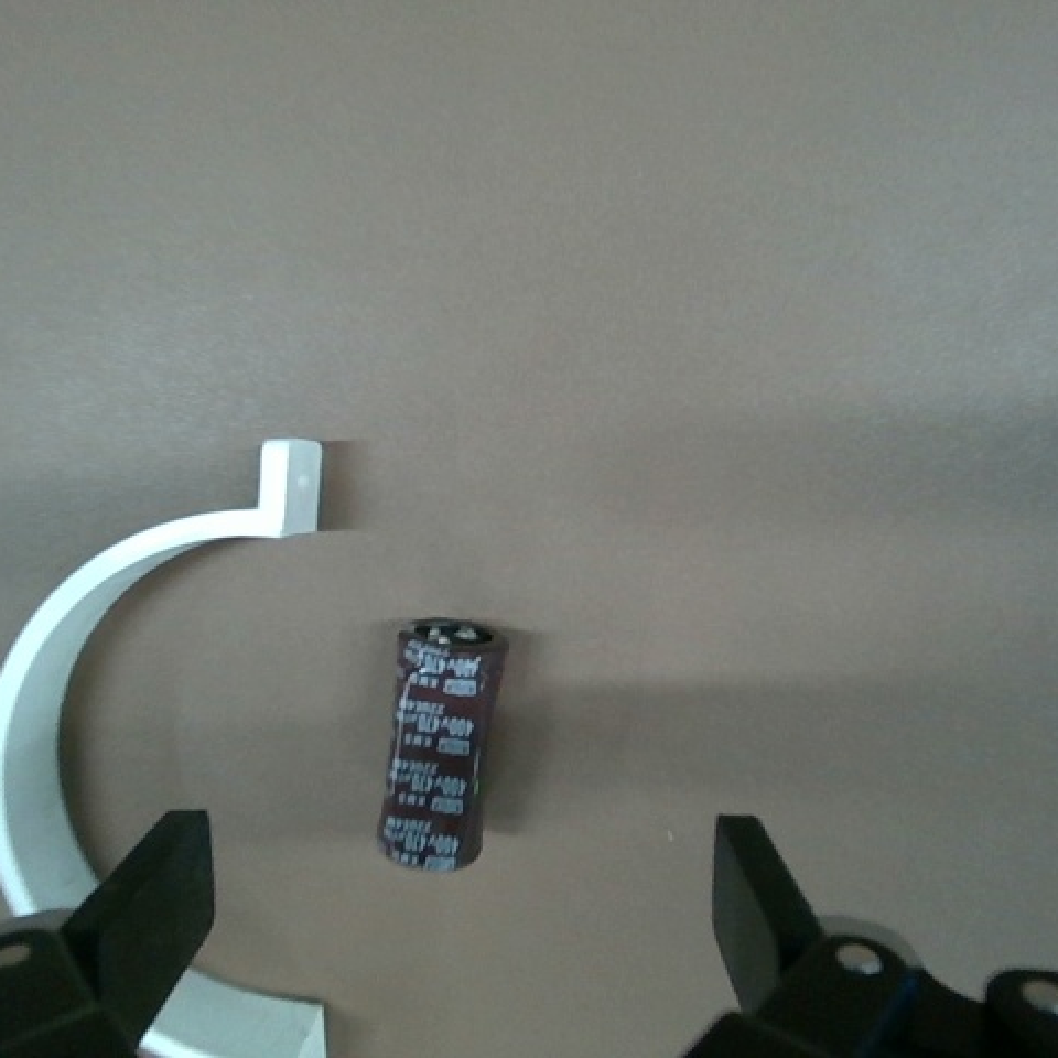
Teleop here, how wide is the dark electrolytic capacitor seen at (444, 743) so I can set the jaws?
24 mm
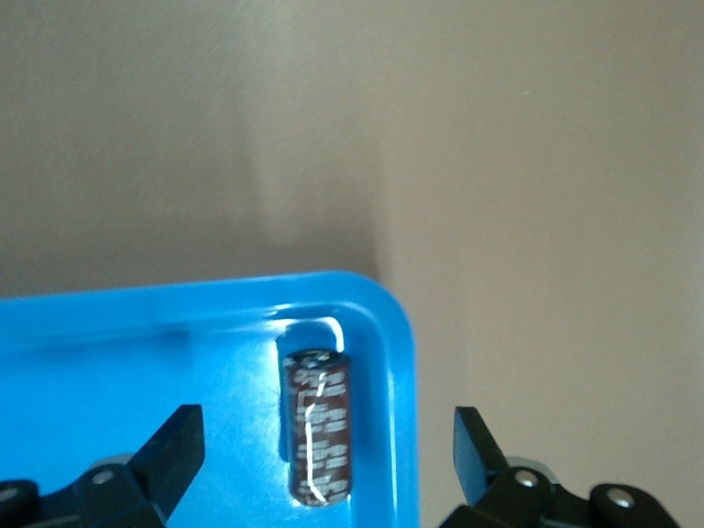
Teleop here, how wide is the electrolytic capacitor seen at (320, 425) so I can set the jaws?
26 mm
